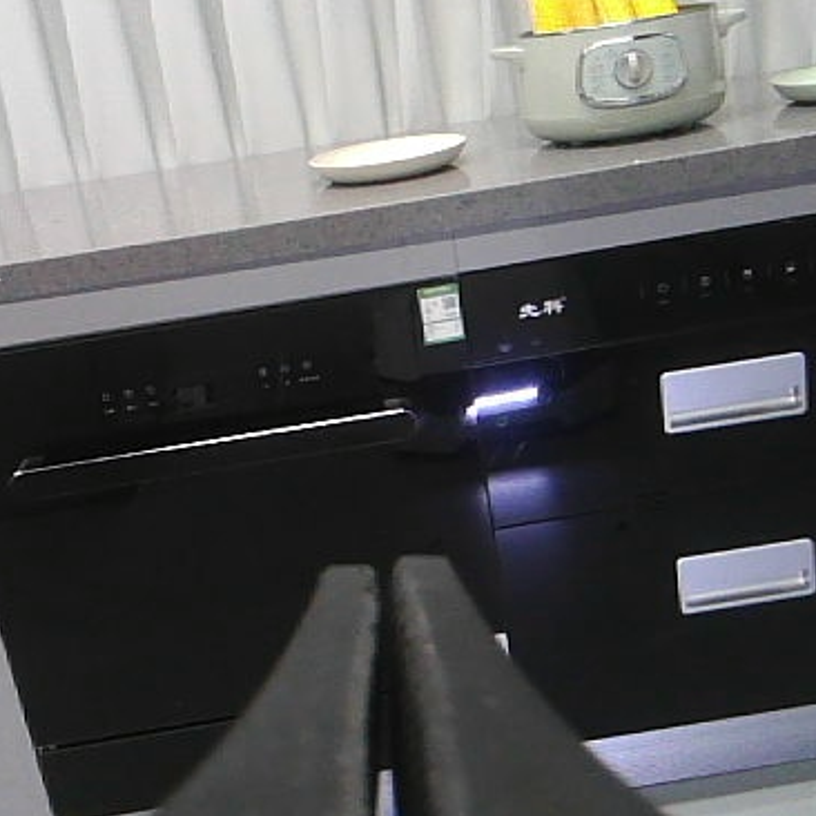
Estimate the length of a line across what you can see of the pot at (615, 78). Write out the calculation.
True span ≈ 23.5 cm
Edge pixels: (519, 96), (721, 60)
Apparent span = √((721 − 519)² + (96 − 60)²) = 205 px
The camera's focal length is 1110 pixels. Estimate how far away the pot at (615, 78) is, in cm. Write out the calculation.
Depth = focal length × true span ÷ apparent span = 1110 × 23.5 ÷ 205 = 127.2 cm
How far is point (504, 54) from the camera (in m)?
1.357
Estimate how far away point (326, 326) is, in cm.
118.6
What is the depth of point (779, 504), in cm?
130.8
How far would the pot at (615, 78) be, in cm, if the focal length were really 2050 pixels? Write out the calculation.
Depth = focal length × true span ÷ apparent span = 2050 × 23.5 ÷ 205 = 235.0 cm
